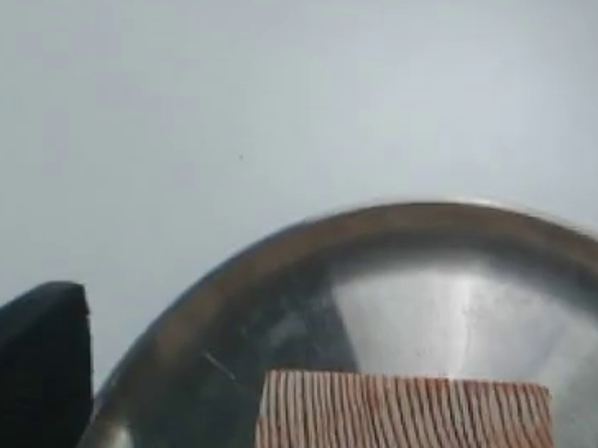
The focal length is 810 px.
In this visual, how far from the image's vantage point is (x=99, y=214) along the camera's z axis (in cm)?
37.6

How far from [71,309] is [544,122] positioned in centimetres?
28.7

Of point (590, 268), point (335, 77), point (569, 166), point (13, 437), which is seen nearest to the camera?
point (13, 437)

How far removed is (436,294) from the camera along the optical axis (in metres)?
0.321

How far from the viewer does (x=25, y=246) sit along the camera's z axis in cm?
37.5

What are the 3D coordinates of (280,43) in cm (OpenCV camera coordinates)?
(-1.0, -9.2, 40.9)

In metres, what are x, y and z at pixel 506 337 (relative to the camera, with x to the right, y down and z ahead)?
(0.080, 0.043, 0.309)

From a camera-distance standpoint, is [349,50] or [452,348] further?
[349,50]

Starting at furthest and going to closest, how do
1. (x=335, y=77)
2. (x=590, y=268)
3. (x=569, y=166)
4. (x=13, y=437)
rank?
(x=335, y=77), (x=569, y=166), (x=590, y=268), (x=13, y=437)

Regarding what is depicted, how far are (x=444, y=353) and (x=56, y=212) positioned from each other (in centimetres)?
18.7

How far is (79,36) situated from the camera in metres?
0.433

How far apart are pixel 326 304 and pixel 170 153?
11.4 centimetres

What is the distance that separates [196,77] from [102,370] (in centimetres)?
30.7

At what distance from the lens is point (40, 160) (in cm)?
39.7

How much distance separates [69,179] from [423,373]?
18.9 cm

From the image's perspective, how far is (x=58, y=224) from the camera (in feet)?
1.239

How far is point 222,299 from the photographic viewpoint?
1.060 feet

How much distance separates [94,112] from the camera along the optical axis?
0.406m

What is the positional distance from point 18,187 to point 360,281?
0.171 metres

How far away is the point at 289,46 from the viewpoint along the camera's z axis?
0.406 m

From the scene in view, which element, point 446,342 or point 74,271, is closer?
point 446,342

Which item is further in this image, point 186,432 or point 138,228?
point 138,228

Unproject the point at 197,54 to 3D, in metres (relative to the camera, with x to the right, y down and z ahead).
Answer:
(-0.051, -0.086, 0.414)
